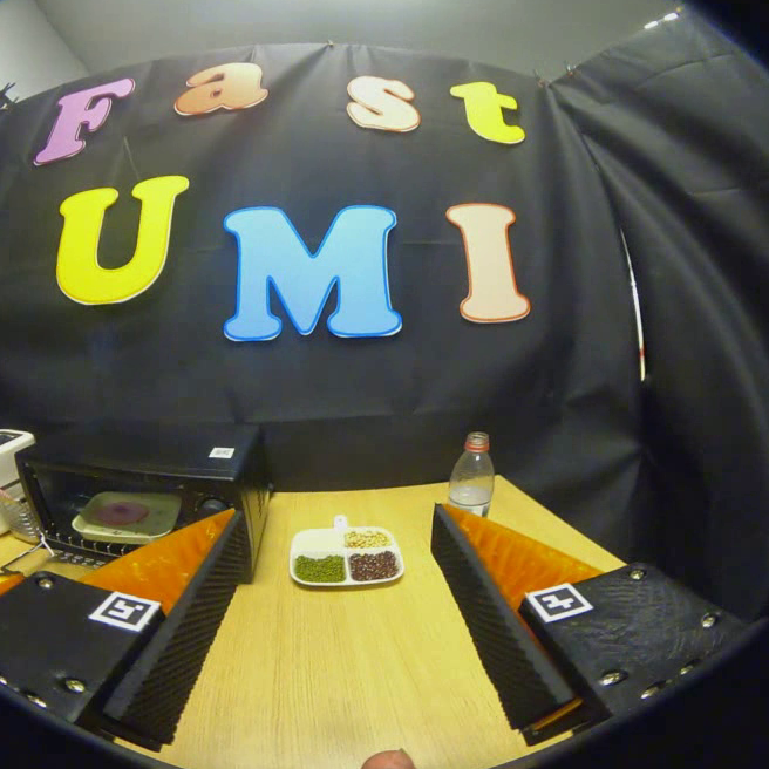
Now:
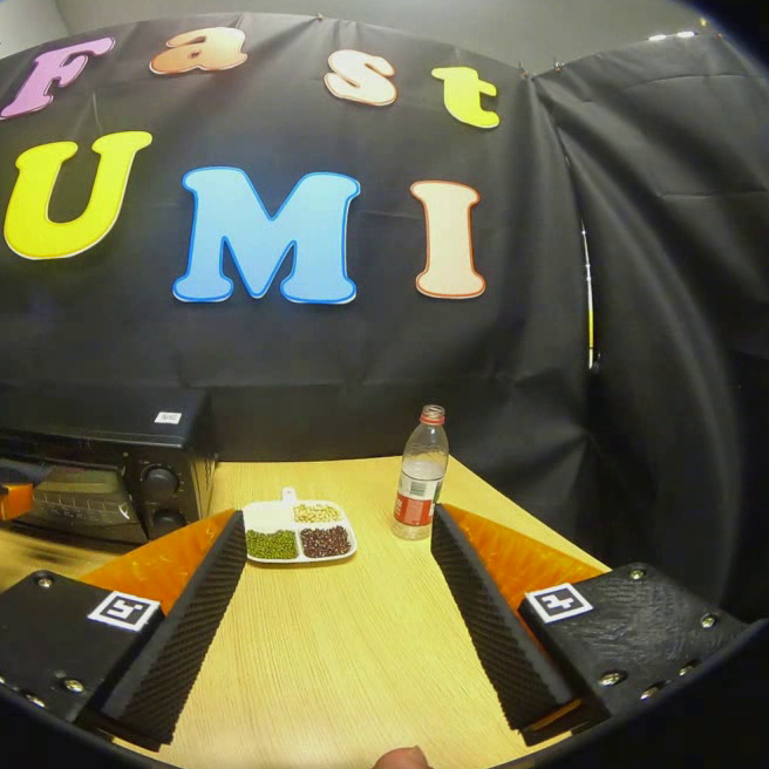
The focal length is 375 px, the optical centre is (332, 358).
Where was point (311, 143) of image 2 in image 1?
[342, 176]
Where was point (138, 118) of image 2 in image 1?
[172, 162]
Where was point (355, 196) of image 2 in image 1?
[393, 227]
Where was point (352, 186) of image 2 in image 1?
[388, 218]
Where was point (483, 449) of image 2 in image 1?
[536, 470]
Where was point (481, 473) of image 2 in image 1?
[533, 494]
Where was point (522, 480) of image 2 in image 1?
[576, 498]
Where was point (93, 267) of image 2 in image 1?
[145, 310]
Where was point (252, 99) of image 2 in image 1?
[280, 135]
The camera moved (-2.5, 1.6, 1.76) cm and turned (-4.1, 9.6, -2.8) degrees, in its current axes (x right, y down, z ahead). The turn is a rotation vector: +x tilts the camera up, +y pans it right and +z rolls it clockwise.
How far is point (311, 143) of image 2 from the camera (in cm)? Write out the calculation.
Same point in image 1: (342, 176)
Lens distortion: too large to triangulate
Depth by eye ≈ 60.6 cm
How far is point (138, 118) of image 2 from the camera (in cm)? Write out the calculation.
Same point in image 1: (172, 162)
Lens distortion: too large to triangulate
Depth by eye ≈ 52.1 cm
